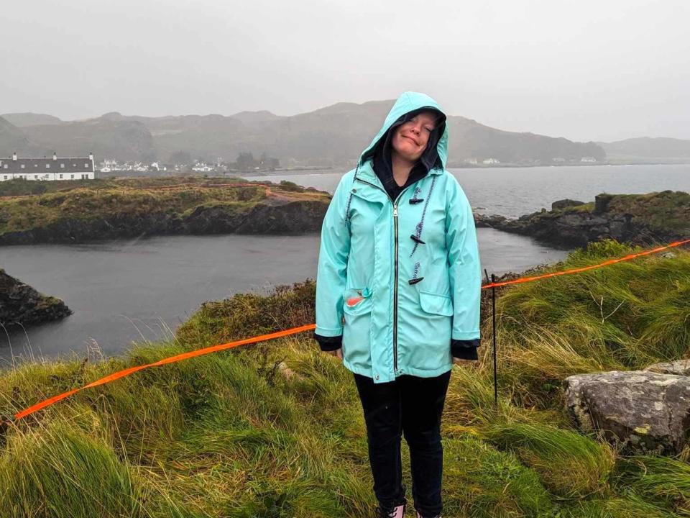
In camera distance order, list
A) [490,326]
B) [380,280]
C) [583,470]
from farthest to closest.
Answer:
[490,326]
[583,470]
[380,280]

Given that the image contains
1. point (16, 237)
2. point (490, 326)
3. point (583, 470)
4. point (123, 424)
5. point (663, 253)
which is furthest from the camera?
point (16, 237)

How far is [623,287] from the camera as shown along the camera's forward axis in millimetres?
5395

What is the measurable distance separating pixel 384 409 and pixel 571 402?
189 centimetres

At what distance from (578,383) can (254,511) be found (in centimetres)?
246

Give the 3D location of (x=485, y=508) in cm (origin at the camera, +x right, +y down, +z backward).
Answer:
(76, 135, -228)

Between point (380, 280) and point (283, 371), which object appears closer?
point (380, 280)

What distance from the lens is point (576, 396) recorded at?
308 centimetres

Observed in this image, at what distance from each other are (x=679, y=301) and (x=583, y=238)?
23995 mm

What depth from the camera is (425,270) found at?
6.09 ft

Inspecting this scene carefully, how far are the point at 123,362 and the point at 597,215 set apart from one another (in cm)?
2885

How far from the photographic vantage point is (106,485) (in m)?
2.10

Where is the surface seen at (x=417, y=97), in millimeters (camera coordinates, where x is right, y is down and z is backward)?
(337, -745, -1945)

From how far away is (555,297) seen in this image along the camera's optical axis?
5.47m

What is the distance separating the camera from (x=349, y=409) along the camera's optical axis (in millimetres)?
3455

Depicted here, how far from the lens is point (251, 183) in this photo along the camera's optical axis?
51.7 meters

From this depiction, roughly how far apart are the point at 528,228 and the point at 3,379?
31.6m

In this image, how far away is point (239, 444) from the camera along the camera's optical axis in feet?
9.01

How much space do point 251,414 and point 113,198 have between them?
37.5m

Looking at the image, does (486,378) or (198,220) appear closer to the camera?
(486,378)

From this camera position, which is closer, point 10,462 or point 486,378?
point 10,462

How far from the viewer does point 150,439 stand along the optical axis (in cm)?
279

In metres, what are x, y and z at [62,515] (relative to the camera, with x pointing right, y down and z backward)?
(-1.34, 1.21, -1.99)
